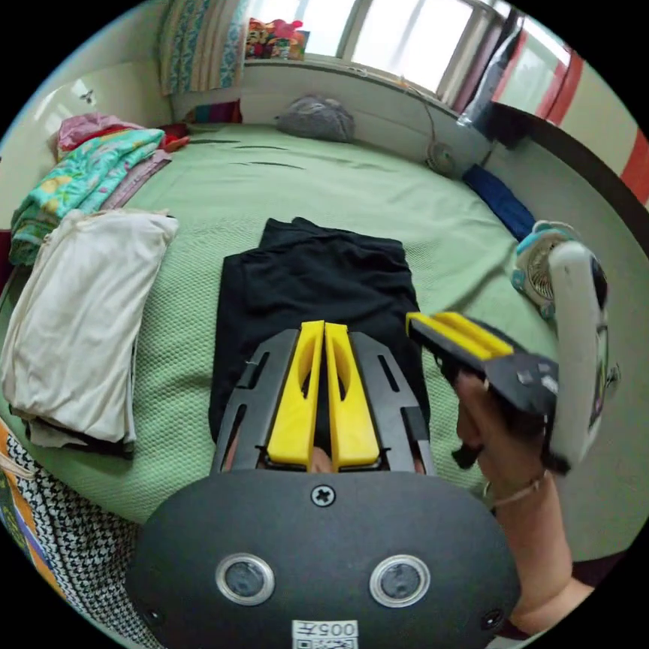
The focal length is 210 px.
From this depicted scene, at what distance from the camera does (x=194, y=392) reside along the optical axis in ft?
0.675

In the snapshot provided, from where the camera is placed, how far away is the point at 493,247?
0.552 meters

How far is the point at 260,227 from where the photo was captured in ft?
1.130

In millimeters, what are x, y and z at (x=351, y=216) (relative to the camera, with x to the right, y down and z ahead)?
(56, -232, 422)

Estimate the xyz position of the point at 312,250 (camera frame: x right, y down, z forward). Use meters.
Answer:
(-0.019, -0.116, 0.320)

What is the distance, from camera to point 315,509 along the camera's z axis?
41 millimetres

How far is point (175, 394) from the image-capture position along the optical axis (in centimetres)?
19.8

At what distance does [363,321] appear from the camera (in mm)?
284

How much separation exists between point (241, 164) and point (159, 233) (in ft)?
1.527

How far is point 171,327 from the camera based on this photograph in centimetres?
22.5

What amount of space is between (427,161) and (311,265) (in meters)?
1.197

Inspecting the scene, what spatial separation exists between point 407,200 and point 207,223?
564 millimetres

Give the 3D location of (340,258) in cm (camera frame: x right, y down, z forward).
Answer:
(2.5, -10.6, 32.7)

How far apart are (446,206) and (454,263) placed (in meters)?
0.395

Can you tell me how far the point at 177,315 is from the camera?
0.234 m

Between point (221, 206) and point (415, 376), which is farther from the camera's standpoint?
point (221, 206)

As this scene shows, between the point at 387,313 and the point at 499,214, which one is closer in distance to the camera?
the point at 387,313

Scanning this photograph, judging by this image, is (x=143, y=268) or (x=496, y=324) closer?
(x=143, y=268)

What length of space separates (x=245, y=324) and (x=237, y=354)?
3.8 cm

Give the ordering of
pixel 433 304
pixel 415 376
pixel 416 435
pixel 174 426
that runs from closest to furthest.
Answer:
1. pixel 416 435
2. pixel 174 426
3. pixel 415 376
4. pixel 433 304

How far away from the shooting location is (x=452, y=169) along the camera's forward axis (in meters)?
0.930

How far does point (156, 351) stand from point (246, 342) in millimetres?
118

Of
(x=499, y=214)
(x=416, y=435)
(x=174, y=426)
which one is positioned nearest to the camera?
(x=416, y=435)
